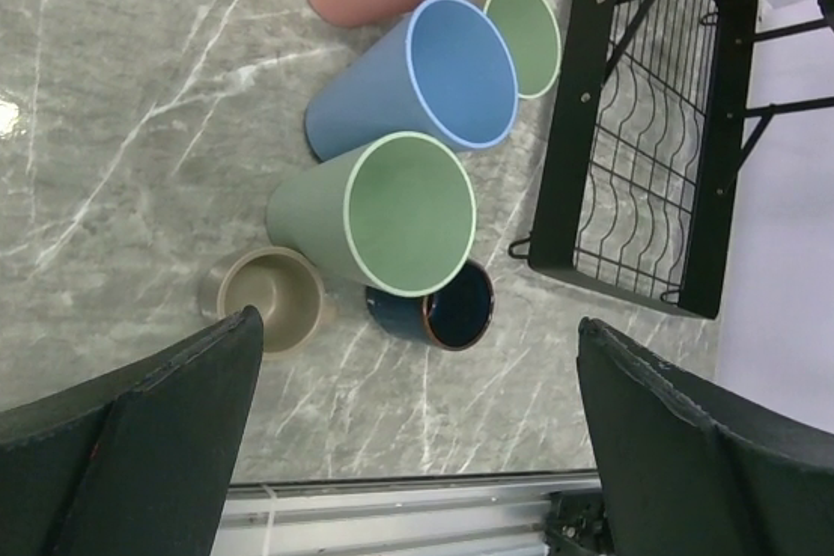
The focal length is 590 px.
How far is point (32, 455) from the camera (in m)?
0.07
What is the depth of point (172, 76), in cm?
35.4
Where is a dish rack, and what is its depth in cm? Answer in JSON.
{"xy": [646, 155], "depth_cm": 65.9}
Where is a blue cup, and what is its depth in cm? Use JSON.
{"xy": [438, 79], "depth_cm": 38.4}
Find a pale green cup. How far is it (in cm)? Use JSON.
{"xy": [381, 214], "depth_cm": 38.0}
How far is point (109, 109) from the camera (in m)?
0.33
